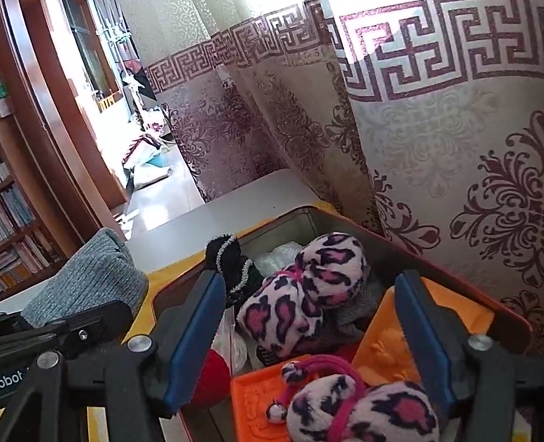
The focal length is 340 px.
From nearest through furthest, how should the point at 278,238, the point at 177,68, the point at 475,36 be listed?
the point at 475,36 < the point at 278,238 < the point at 177,68

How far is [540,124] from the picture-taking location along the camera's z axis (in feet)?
0.459

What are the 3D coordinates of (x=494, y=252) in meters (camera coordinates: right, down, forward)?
(0.167, 0.028, 0.215)

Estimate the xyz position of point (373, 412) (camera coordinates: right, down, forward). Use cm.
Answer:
(3.7, 7.5, 11.0)

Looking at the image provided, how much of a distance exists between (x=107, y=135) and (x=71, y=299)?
322.6cm

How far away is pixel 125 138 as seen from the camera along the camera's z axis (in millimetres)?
3469

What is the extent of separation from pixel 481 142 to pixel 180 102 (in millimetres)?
448

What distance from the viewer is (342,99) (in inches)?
12.70

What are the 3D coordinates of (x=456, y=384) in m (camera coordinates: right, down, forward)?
(0.041, 0.039, 0.063)

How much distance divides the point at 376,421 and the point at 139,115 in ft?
13.576

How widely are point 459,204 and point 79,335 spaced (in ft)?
0.746

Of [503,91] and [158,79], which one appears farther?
[158,79]

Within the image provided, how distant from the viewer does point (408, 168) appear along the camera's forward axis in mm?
179

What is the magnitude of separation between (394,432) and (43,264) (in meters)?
1.865

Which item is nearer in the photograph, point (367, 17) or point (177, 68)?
point (367, 17)

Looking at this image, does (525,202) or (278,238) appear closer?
(525,202)

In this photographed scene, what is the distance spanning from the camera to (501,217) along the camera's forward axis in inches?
7.69

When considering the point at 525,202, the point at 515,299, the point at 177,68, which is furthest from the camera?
the point at 177,68

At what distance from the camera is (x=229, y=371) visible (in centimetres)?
20.2

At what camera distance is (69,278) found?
16.9 centimetres

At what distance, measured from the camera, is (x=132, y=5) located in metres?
0.422

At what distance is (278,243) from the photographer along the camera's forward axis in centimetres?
32.4

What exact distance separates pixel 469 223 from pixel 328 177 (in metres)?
0.220
